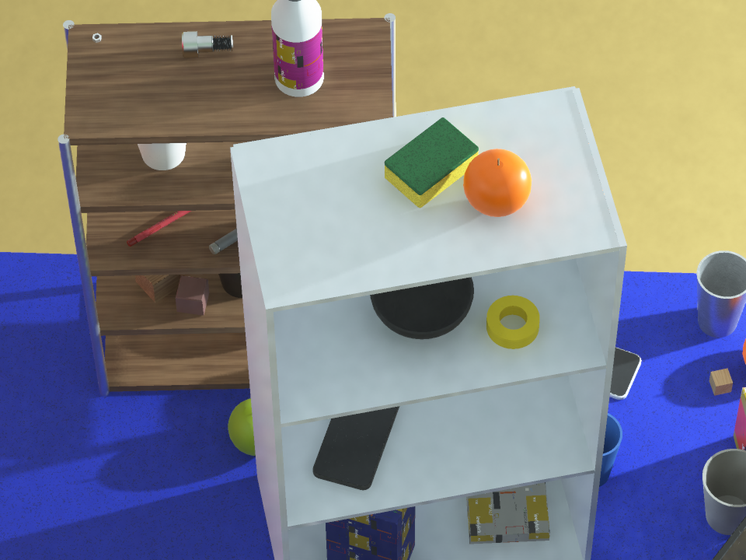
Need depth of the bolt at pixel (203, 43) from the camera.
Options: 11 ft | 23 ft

11 ft

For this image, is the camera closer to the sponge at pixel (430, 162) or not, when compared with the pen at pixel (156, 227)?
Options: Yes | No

Yes

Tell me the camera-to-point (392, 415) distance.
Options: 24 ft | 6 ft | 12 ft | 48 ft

12 ft

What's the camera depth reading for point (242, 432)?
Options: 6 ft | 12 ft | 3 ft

12 ft

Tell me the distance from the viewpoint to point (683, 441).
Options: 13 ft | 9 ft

13 ft

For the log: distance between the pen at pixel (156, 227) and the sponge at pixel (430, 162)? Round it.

2 ft

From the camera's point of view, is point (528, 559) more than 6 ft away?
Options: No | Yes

Yes

